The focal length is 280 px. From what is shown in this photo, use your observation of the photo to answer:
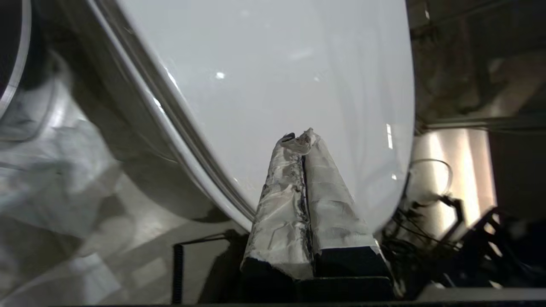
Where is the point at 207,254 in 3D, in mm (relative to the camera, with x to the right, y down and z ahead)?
(-170, 251, 700)

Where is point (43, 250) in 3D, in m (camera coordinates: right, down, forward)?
(-0.465, 0.191, 0.546)

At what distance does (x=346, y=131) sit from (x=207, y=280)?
0.550 m

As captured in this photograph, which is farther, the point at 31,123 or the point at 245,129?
the point at 31,123

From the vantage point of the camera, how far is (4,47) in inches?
12.28

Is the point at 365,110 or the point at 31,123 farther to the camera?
the point at 31,123

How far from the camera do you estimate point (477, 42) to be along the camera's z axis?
68.1cm

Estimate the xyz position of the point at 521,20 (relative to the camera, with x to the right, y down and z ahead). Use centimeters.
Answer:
(54.6, -30.0, 60.9)

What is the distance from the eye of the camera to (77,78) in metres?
0.579

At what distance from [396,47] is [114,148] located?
0.589 meters

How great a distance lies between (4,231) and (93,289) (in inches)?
7.87

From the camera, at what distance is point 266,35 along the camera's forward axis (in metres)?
0.286

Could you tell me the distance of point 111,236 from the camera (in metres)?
0.604

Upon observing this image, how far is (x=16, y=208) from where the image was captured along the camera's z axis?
52.3 cm

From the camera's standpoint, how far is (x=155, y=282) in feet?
2.092

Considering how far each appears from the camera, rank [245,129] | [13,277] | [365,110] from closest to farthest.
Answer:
[245,129] → [365,110] → [13,277]

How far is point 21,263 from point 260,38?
0.630 meters

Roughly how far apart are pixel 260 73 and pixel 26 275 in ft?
2.032

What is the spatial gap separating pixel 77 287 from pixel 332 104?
2.091 feet

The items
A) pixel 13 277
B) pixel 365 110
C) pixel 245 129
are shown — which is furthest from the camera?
pixel 13 277

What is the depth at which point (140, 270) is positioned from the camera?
62.5cm

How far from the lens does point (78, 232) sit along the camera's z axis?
1.886 feet
